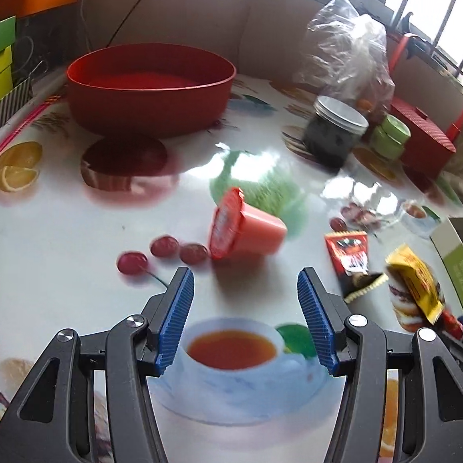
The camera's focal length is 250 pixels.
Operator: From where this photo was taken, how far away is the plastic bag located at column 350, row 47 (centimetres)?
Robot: Approximately 27.7cm.
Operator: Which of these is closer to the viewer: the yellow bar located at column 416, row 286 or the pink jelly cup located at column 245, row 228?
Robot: The pink jelly cup, it seems.
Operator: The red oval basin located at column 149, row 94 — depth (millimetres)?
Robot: 189mm or so.
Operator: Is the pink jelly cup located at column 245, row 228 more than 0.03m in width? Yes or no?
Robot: yes
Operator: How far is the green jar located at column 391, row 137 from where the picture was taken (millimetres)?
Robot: I'd say 315mm.
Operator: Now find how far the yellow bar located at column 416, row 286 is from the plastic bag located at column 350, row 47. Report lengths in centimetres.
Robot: 32.5cm or so.
